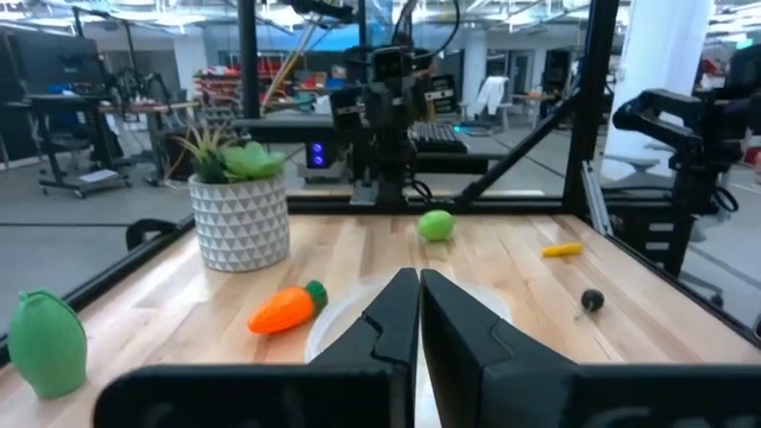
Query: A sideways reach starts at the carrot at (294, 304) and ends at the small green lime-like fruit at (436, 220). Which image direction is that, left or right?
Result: right
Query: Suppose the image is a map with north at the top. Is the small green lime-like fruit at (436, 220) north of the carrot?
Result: yes
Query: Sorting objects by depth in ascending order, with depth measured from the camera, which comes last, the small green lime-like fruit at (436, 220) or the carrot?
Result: the small green lime-like fruit
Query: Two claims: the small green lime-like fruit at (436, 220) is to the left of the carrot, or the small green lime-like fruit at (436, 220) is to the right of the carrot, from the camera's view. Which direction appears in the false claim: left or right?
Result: left
